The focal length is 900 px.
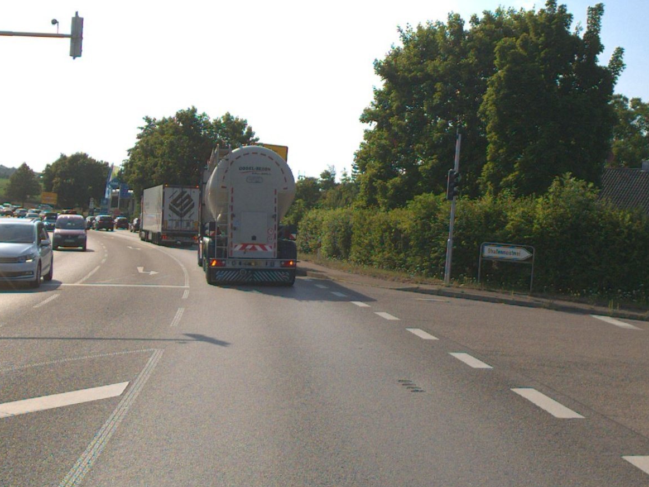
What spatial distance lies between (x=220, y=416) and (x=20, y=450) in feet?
5.74

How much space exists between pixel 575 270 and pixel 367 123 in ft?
54.8

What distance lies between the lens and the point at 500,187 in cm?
3189

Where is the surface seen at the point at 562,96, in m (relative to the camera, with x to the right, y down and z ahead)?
(8.01, -4.71, 30.23)

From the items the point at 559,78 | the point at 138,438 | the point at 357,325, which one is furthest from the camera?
the point at 559,78

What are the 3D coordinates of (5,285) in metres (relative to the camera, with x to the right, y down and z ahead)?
(-8.12, 1.01, 22.95)

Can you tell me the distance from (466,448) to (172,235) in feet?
181

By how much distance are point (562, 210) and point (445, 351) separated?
53.0 feet

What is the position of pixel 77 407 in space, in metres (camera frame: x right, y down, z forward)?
(-2.15, 1.36, 7.83)

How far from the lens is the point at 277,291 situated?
75.9 feet

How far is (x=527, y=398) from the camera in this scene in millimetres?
8631

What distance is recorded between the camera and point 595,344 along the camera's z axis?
14568mm

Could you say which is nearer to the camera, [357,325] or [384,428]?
[384,428]

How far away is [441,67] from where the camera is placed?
120ft

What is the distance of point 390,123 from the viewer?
40425mm

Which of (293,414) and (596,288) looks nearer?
(293,414)

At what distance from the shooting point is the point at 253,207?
24.9 m

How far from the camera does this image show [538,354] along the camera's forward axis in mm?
12400

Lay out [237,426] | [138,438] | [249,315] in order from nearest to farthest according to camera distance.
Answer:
[138,438], [237,426], [249,315]

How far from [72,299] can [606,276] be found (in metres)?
14.9

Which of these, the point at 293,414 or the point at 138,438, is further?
the point at 293,414

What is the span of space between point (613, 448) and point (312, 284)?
20.1 m

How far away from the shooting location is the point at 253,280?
24.8 m
